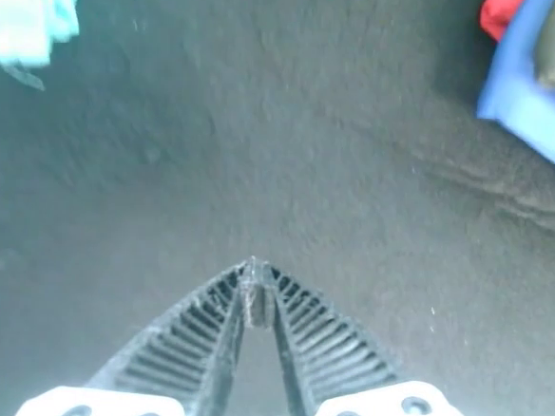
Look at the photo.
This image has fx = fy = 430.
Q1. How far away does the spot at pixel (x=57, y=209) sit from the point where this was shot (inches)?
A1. 7.9 in

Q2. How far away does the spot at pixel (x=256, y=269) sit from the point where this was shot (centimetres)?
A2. 12.5 cm

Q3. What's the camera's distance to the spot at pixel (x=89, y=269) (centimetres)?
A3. 20.0 cm

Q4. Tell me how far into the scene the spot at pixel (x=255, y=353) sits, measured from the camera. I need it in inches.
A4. 8.0 in

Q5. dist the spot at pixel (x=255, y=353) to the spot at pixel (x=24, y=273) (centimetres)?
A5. 11.0 cm

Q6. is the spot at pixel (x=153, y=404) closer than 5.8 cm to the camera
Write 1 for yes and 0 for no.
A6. 0

